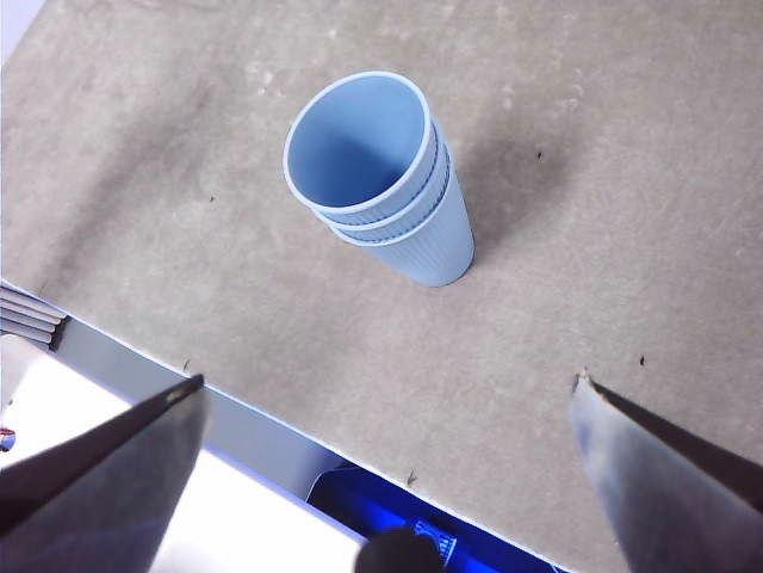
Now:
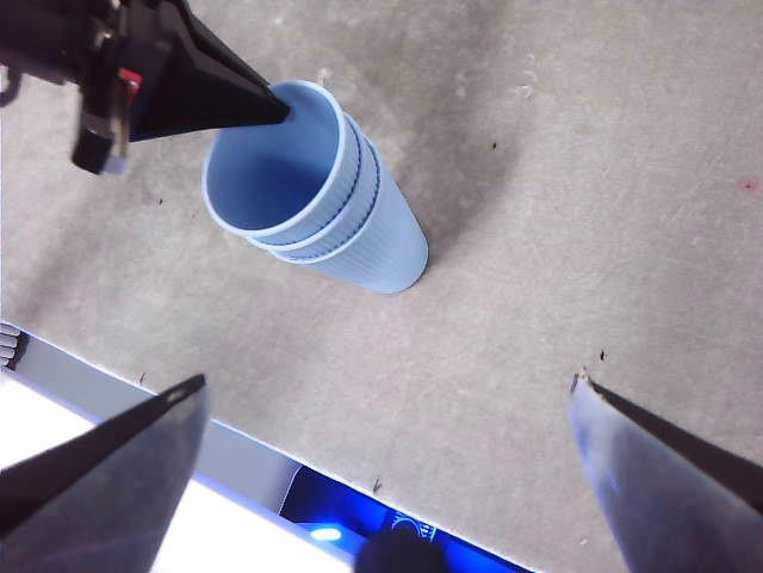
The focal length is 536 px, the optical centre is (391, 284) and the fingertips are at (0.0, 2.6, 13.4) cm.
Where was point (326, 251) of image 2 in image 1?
[390, 236]
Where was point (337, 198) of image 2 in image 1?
[413, 187]
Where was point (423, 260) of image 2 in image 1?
[468, 260]
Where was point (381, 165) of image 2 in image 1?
[450, 162]
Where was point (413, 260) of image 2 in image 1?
[460, 259]
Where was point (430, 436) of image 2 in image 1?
[467, 432]
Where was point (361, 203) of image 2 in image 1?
[432, 194]
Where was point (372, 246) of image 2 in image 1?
[431, 238]
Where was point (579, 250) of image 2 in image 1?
[622, 257]
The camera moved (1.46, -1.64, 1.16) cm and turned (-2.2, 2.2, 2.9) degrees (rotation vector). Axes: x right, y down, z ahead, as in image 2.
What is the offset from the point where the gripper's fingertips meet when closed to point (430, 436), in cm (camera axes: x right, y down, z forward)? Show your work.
Same point in image 1: (467, 432)
Lens distortion: small
Corrected for the turn = (467, 432) rotated by (2.2, -2.2, -2.9) degrees = (452, 406)
Shift in y = 406 − 436 = -30 px
Pixels from centre = 406 − 284 = 122 px
Depth = (focal length × move down − pixels from centre × move ahead) / shift = (536 × (-1.64) − 122 × 1.16) / (-30) = (-879.04 − 141.52) / (-30) = -1020.56 / (-30) = 34.0 cm
Right of the camera = (x − centre x) × depth / focal length = (430 − 391) × 34.0 / 536 = 2.5 cm
Down from the camera = (y − centre y) × depth / focal length = (436 − 284) × 34.0 / 536 = 9.6 cm
From the fingertips = (right, down, depth) − fingertips = (2.5, 9.6, 34.0) − (0.0, 2.6, 13.4) = (2.5, 7.0, 20.6) cm
Would closing now pinch that exact spot? no
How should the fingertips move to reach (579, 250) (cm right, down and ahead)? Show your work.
Same point in image 1: (622, 257)
Lens distortion: small
Corrected for the turn = (622, 257) rotated by (2.2, -2.2, -2.9) degrees = (597, 226)
Shift in y = 226 − 250 = -24 px
Pixels from centre = 226 − 284 = -58 px
Depth = (focal length × move down − pixels from centre × move ahead) / shift = (536 × (-1.64) − (-58) × 1.16) / (-24) = (-879.04 − (-67.28)) / (-24) = -811.76 / (-24) = 33.8 cm
Right of the camera = (x − centre x) × depth / focal length = (579 − 391) × 33.8 / 536 = 11.9 cm
Down from the camera = (y − centre y) × depth / focal length = (250 − 284) × 33.8 / 536 = -2.1 cm
From the fingertips = (right, down, depth) − fingertips = (11.9, -2.1, 33.8) − (0.0, 2.6, 13.4) = (11.9, -4.7, 20.4) cm
Would closing now pinch that exact spot? no
